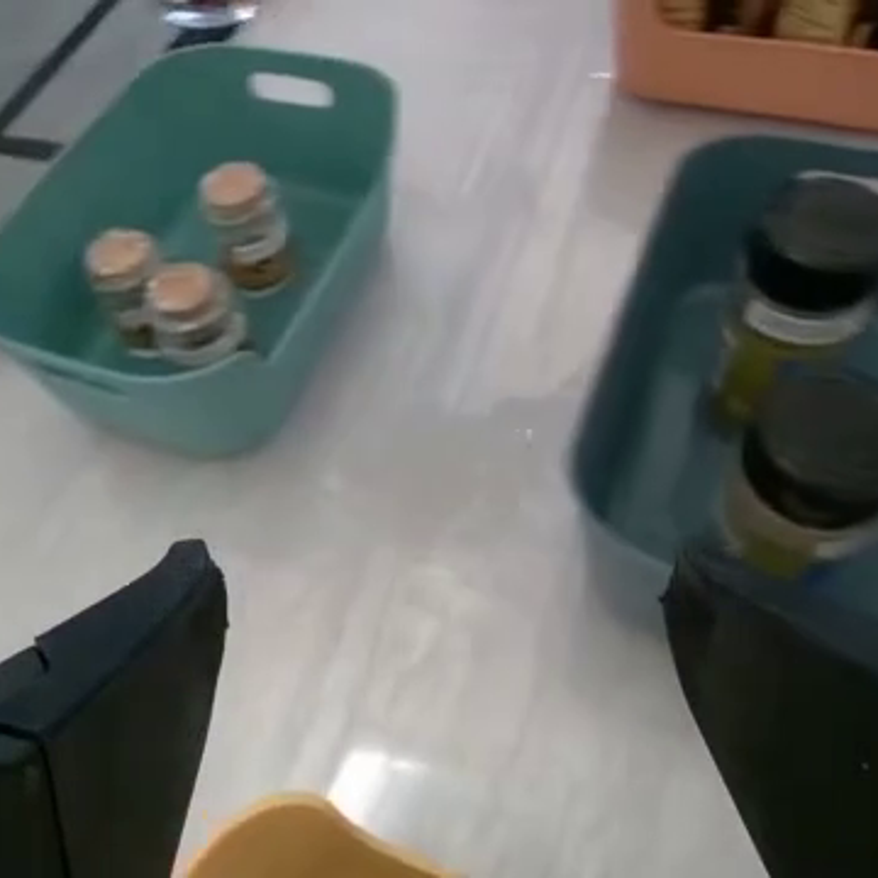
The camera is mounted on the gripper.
Does moving the dark spice jar near column 837, row 449 leftward, as the camera sees it, eat into the gap between it and the yellow-lidded spice jar near column 242, row 206? -> yes
Reading the image line by line, starting at the top like a page of text, which of the yellow-lidded spice jar near column 242, row 206 or the dark spice jar near column 837, row 449 comes later? -> the dark spice jar
In a top-to-bottom list of what's in the photo, would the dark spice jar near column 837, row 449 be placed ahead of the yellow-lidded spice jar near column 242, row 206? -> no
If I tell a helper to swap the dark spice jar near column 837, row 449 with the yellow-lidded spice jar near column 242, row 206, in which direction would they carry the dark spice jar near column 837, row 449 across the image, left or right? -> left
If the dark spice jar near column 837, row 449 and the yellow-lidded spice jar near column 242, row 206 were towed in a line straight toward the camera, would the yellow-lidded spice jar near column 242, row 206 be in front? -> no
